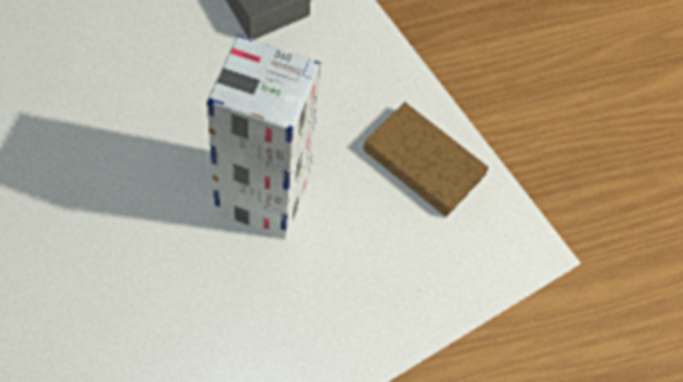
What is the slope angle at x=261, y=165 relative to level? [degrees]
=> 90
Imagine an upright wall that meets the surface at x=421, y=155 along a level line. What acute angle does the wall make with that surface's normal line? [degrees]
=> 0
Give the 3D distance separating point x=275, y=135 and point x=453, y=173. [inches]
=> 6
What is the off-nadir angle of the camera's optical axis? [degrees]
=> 24
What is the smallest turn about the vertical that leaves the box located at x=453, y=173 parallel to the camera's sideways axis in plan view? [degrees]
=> 41
